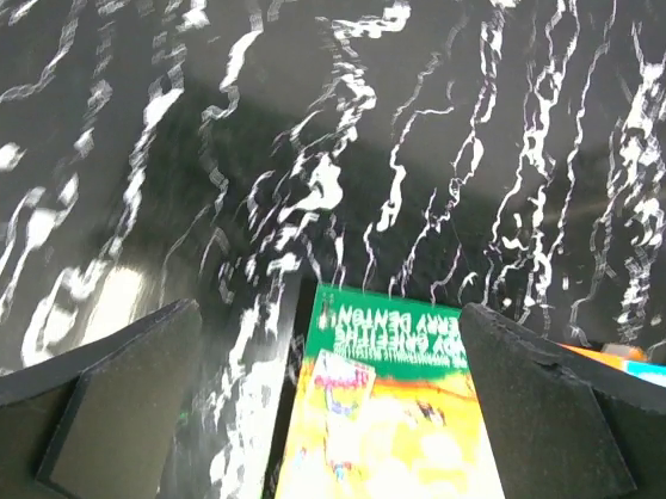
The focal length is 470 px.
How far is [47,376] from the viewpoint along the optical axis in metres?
0.082

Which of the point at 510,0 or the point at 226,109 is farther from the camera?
the point at 510,0

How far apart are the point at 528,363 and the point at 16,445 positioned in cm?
9.1

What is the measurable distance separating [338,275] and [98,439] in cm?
25.9

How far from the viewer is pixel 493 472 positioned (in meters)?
0.304

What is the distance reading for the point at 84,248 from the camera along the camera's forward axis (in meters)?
0.298

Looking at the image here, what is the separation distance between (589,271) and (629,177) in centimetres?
9.9

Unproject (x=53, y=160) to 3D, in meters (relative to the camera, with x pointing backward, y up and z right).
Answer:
(-0.297, 0.057, -0.180)

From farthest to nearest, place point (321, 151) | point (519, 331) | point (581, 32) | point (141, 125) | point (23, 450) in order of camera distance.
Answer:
point (581, 32) → point (321, 151) → point (141, 125) → point (519, 331) → point (23, 450)

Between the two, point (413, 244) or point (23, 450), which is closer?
point (23, 450)

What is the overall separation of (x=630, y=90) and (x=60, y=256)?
1.605ft

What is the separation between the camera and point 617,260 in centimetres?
40.5

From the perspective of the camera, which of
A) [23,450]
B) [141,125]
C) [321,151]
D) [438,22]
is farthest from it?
[438,22]

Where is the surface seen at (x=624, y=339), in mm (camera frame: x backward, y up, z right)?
(-402, -79, 255)

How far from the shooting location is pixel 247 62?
1.095ft

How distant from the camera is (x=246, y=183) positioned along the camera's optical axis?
328 millimetres

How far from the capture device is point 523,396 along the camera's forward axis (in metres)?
0.100

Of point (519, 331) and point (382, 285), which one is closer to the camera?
point (519, 331)

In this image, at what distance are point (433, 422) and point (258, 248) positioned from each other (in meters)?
0.165

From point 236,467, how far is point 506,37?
15.68 inches

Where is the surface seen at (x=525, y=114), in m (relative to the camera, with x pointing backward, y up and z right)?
(-0.391, 0.115, 0.163)

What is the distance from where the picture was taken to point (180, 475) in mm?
304

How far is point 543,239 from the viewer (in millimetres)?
387
